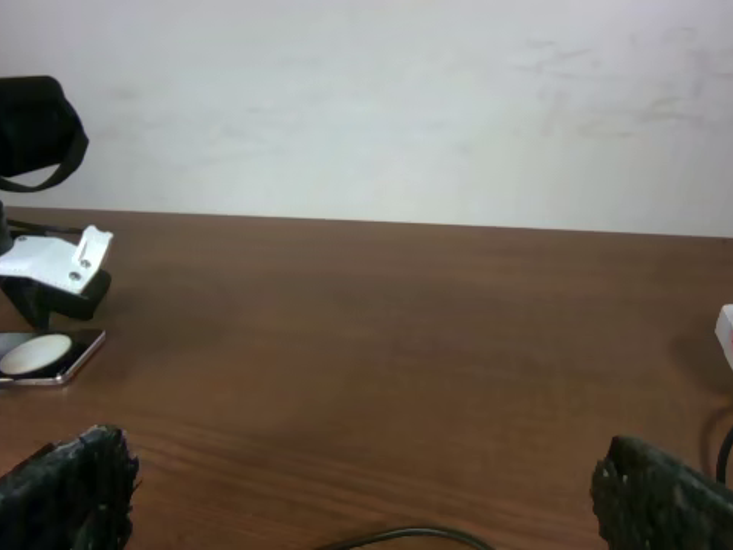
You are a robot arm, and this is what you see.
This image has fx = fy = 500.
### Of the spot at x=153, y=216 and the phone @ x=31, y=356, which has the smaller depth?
The phone @ x=31, y=356.

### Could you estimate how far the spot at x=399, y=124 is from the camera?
23.3 in.

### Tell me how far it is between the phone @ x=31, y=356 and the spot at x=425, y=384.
13.3 in.

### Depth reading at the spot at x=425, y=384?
14.6 in.

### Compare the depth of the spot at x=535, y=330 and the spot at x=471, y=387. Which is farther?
The spot at x=535, y=330.

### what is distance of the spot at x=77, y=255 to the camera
14.1 in.

